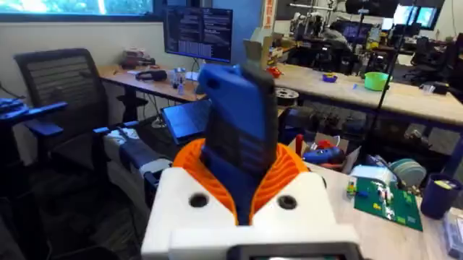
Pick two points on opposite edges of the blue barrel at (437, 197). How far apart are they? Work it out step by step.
Physical span ≈ 12.5 cm
Edge pixels: (428, 216), (449, 176)
Span in pixels = √((449 - 428)² + (216 - 176)²) = 45 px
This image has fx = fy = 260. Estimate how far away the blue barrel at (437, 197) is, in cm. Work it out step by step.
Distance from the camera = focal length × physical span / span in pixels = 260 × 12.5 / 45 = 72.2 cm
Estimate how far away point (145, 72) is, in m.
2.023
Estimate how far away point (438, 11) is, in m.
5.980
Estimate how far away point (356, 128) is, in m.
2.643
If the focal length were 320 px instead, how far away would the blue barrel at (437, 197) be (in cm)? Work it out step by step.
Distance from the camera = focal length × physical span / span in pixels = 320 × 12.5 / 45 = 88.9 cm
